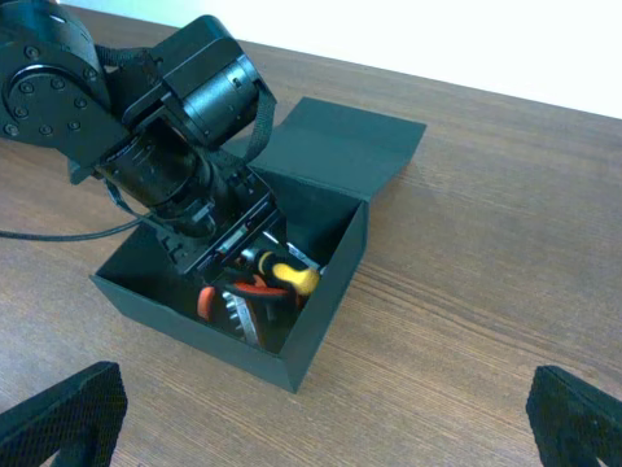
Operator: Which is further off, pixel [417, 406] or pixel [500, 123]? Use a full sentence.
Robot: Of pixel [417, 406] and pixel [500, 123], the more distant from the viewpoint is pixel [500, 123].
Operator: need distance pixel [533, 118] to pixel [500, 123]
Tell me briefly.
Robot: Straight-line distance, pixel [533, 118] to pixel [500, 123]: 2.0 in.
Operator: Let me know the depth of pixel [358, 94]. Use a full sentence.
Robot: Pixel [358, 94] has a depth from the camera of 26.4 in.
